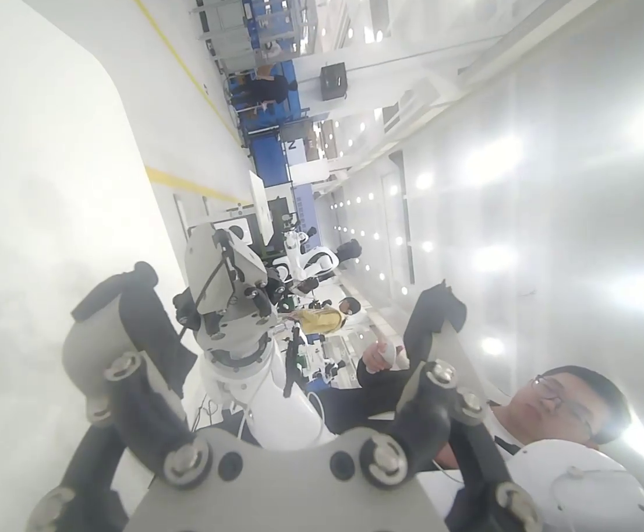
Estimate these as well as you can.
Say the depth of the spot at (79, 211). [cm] 30
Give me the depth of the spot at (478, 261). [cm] 477
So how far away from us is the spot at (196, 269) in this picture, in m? 0.17
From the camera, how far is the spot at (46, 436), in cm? 20
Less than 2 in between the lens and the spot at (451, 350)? No.
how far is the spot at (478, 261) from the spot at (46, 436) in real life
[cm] 539
